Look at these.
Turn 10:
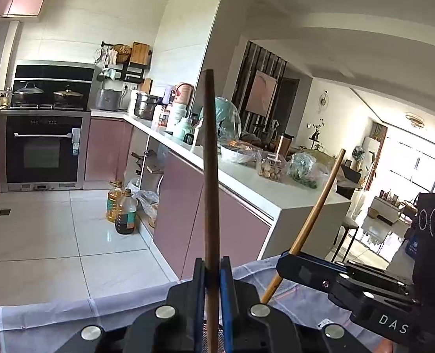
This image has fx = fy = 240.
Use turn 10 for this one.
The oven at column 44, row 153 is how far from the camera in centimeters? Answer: 177 centimeters
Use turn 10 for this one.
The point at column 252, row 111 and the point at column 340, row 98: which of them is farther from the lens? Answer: the point at column 340, row 98
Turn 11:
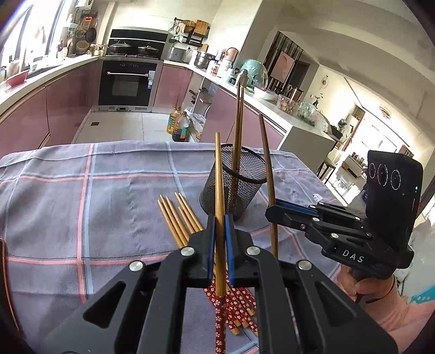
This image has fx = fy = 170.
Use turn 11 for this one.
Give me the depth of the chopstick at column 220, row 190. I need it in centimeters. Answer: 14 centimeters
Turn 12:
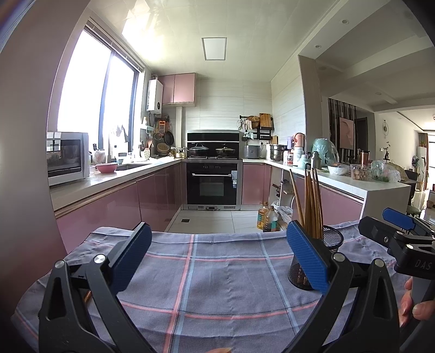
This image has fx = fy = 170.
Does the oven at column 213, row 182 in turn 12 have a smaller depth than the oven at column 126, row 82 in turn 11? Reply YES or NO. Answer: NO
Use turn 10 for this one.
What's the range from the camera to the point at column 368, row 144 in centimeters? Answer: 592 centimeters
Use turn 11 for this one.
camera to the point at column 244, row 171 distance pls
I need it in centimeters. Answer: 28 centimeters
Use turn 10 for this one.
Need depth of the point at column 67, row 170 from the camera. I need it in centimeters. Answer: 197 centimeters
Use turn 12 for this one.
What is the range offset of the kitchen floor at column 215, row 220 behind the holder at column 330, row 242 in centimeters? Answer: 193 centimeters
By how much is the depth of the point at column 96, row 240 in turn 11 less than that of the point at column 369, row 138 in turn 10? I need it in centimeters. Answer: 576 centimeters
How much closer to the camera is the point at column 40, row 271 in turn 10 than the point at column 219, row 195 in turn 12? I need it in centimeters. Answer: 143 centimeters
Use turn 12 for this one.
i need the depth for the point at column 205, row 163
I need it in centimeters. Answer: 240 centimeters
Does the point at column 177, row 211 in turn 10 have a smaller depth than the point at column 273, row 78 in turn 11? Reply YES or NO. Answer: YES
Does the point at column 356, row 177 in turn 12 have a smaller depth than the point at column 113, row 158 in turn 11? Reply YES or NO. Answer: NO
